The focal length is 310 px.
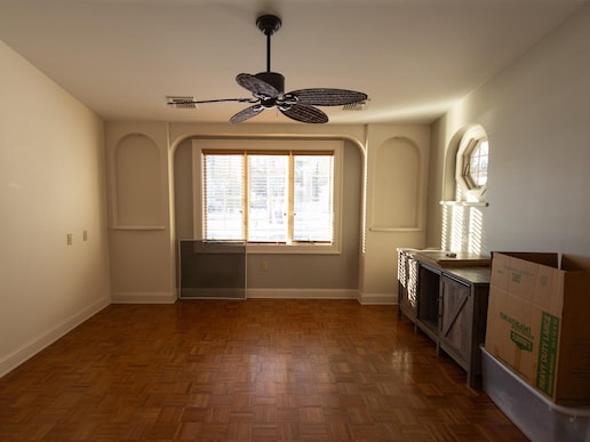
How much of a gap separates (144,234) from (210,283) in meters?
1.18

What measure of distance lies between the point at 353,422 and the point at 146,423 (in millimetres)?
1330

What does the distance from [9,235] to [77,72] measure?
5.11ft

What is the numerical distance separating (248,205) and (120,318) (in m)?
2.24

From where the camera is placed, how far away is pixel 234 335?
3218 mm

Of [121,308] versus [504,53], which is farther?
[121,308]

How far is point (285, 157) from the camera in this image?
4504 millimetres

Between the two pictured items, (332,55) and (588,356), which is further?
(332,55)

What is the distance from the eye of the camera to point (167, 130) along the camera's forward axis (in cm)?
411

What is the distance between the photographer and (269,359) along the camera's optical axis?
273cm

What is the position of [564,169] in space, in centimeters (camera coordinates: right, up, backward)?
(180, 34, -220)

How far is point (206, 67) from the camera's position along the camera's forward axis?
2.63 m

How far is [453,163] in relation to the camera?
153 inches

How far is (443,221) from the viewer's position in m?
3.99

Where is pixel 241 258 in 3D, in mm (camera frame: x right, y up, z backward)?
(-806, -564, -4479)

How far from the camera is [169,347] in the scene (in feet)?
9.47

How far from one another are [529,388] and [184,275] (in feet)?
13.0

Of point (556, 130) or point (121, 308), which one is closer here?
point (556, 130)

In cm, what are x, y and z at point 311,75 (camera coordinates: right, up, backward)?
(14, 130, -281)

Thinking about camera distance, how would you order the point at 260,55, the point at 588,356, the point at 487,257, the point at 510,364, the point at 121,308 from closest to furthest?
the point at 588,356 < the point at 510,364 < the point at 260,55 < the point at 487,257 < the point at 121,308

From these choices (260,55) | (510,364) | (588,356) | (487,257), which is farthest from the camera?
(487,257)

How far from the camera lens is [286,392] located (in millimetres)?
2248

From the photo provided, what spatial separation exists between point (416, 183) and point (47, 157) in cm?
446
